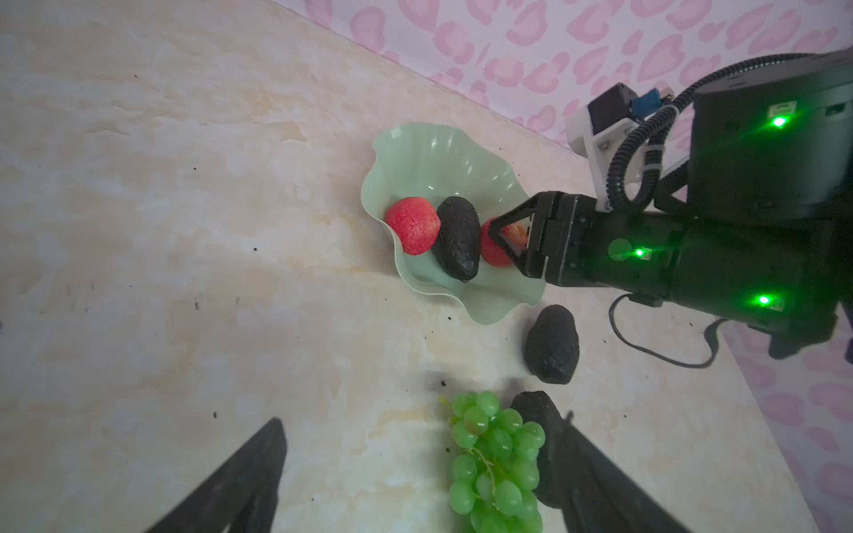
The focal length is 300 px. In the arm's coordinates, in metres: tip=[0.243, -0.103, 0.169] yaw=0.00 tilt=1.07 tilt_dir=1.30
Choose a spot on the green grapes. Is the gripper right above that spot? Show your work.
Green grapes: pixel (494, 451)
Going straight down, the gripper lands at: (314, 451)
Offset right in the picture: about 0.126 m
Offset up in the picture: about -0.001 m
Picture right, in the arm's axes = (cos(yaw), sin(yaw)) = (cos(0.00), sin(0.00)) = (1.000, 0.000)
Picture up, in the arm's axes = (-sin(yaw), cos(yaw)) = (0.000, 1.000)
Move = offset right * picture right + offset up * picture up = 0.126 * (1.000, 0.000) + (-0.001) * (0.000, 1.000) = (0.126, -0.001) m
New position = tip + move = (0.243, -0.103) + (0.126, -0.001) = (0.369, -0.104) m
Distance to move = sqrt(0.126^2 + (-0.001)^2) = 0.126 m
Lined up (within 0.02 m)? 0.126 >= 0.02, so no
